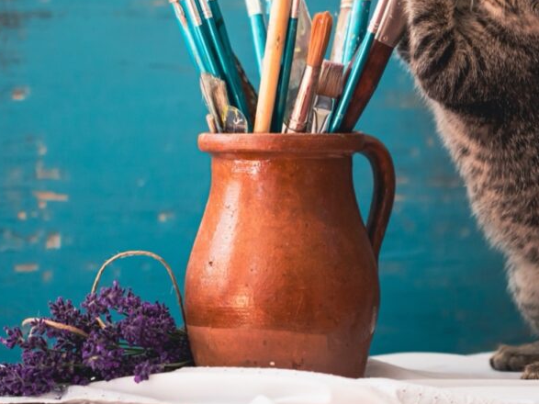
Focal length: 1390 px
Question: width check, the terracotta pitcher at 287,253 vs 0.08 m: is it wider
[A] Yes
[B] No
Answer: [A] Yes

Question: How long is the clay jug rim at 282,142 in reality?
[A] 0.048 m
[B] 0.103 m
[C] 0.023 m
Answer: [B] 0.103 m

